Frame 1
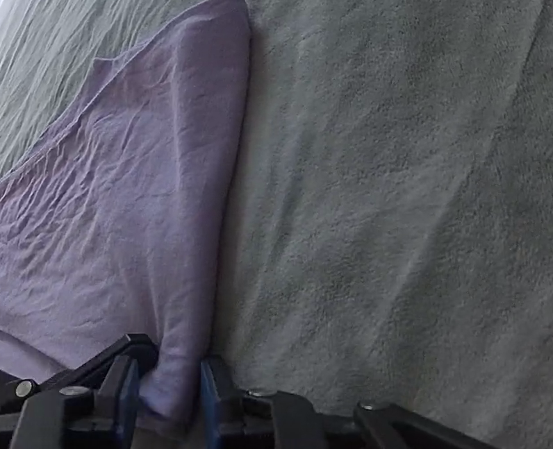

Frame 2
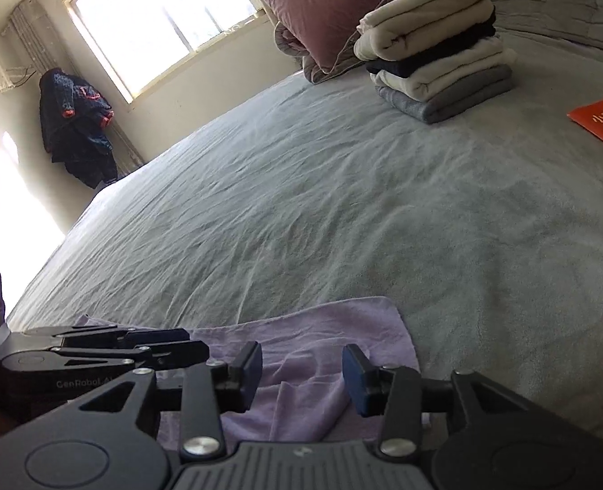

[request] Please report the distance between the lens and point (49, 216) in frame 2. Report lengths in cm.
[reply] Estimated at 203.9 centimetres.
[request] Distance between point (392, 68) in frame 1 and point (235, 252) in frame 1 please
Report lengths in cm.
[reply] ~10.2 centimetres
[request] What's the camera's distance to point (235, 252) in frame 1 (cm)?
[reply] That's 22.5 centimetres.
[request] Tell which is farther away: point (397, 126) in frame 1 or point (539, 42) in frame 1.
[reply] Point (397, 126) in frame 1 is further.
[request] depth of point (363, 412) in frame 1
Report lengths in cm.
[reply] 8.9 centimetres.
